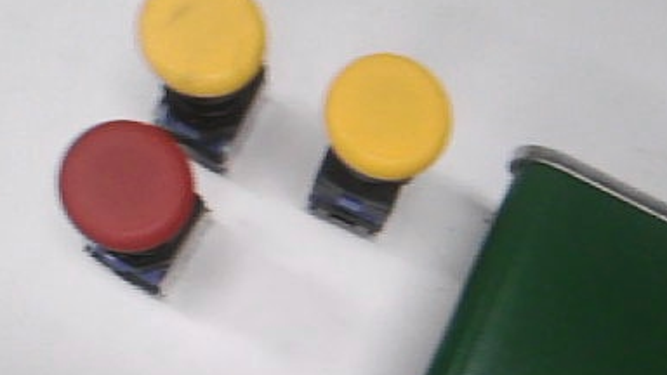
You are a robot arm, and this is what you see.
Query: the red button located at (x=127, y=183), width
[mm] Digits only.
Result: 37
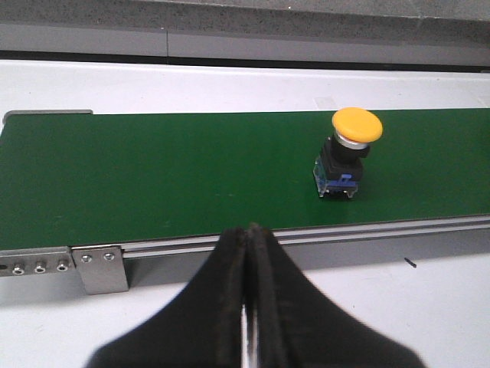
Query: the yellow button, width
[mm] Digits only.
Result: 39
